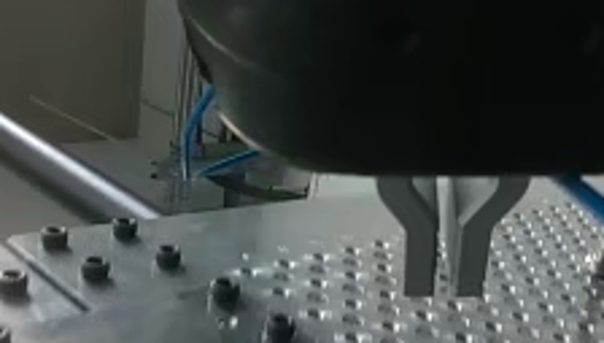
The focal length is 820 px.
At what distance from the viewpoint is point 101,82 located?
2744 millimetres

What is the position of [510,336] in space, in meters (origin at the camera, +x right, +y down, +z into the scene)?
(0.081, 0.064, 0.309)

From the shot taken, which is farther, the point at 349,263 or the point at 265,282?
the point at 349,263

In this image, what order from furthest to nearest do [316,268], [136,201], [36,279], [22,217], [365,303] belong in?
1. [22,217]
2. [136,201]
3. [316,268]
4. [365,303]
5. [36,279]

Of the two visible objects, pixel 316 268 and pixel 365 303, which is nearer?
pixel 365 303

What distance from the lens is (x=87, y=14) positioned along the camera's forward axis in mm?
2646

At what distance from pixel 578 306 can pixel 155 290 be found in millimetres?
181

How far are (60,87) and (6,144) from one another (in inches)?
86.92

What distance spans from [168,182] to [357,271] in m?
1.84

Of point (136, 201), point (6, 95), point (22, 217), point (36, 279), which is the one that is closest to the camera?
point (36, 279)

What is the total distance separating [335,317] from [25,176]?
0.933ft

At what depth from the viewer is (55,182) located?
0.49 metres

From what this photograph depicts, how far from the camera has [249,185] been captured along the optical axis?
2.30 meters

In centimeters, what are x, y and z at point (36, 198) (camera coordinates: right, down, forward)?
(-69.8, 7.5, 225.8)

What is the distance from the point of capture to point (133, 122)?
2.87 meters

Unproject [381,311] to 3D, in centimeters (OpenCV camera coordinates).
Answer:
(3.0, 5.4, 31.1)

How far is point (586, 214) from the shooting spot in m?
0.49

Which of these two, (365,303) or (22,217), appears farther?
(22,217)

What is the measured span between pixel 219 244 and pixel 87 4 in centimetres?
242.2

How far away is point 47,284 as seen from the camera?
11.44 inches

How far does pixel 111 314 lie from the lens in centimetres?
26.9

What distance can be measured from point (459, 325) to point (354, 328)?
46mm

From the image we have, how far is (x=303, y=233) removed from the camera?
1.243 ft
